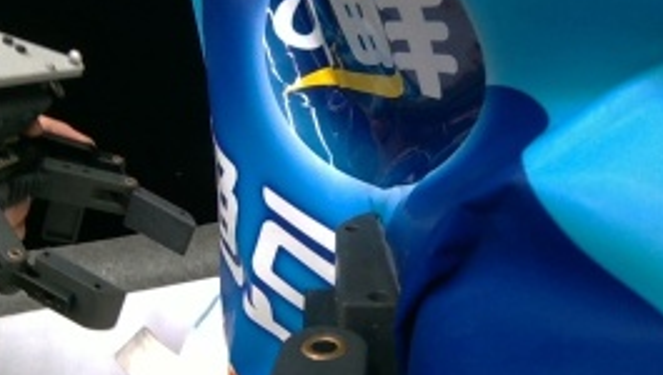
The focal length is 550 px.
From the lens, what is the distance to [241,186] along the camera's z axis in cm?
16.7

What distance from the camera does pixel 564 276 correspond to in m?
0.064

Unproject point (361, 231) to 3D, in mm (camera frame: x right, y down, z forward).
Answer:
(7, 10, 120)

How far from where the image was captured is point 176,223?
0.299 meters

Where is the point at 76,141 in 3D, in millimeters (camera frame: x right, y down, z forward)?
(-141, -25, 303)

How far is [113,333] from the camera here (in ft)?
1.296

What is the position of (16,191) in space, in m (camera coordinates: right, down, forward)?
(-0.152, 0.002, 0.264)

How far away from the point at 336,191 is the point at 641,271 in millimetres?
97

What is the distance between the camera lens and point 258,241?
0.545 ft

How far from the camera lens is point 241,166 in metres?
0.166

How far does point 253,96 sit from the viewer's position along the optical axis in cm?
15.8

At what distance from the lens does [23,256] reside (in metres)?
0.225

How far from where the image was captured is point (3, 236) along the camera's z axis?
0.749 ft
